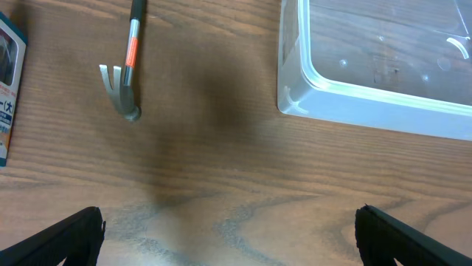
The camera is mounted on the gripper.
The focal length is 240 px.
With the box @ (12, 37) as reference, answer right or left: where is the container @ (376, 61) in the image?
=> right
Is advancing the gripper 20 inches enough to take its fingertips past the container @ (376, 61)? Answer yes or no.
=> yes
